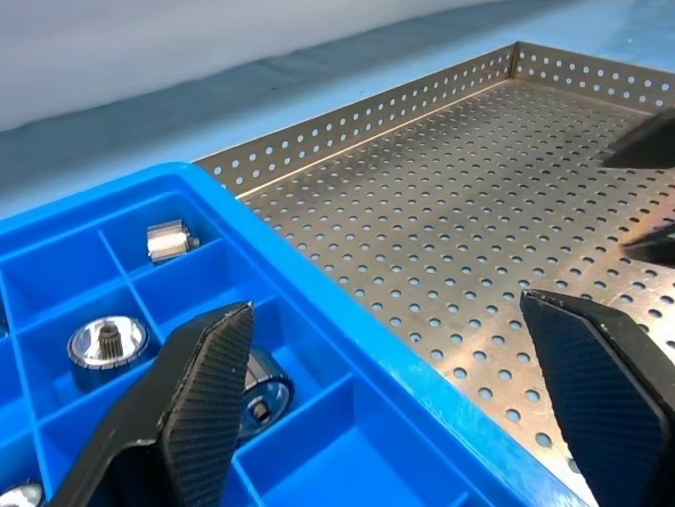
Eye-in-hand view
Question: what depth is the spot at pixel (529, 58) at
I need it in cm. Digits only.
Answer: 50

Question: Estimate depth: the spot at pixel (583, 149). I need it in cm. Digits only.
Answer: 37

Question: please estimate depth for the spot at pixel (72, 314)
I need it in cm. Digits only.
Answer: 21

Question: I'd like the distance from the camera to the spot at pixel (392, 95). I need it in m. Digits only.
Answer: 0.43

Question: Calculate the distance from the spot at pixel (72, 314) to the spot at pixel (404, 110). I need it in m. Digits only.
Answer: 0.35

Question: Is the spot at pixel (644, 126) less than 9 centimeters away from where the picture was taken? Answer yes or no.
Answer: No

